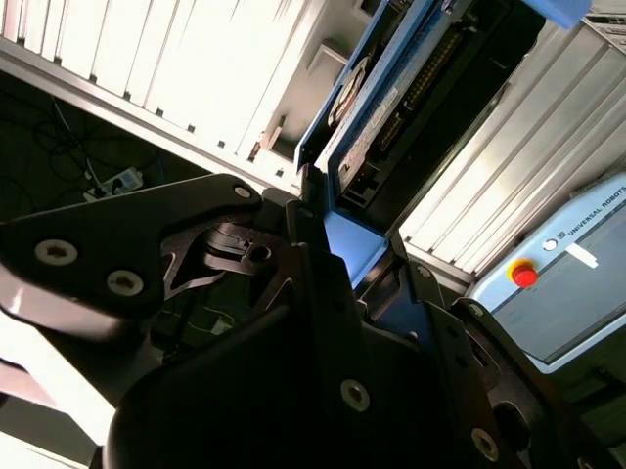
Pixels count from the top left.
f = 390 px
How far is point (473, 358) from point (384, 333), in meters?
Estimated: 0.02 m.
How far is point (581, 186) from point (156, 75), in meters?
Estimated: 0.54 m.
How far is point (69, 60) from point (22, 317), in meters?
Estimated: 0.47 m.
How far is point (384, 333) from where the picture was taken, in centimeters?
I'd say 9 cm.
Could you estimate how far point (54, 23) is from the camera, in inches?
16 in.
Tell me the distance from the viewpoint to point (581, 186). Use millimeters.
Roughly 492 mm from the viewpoint.
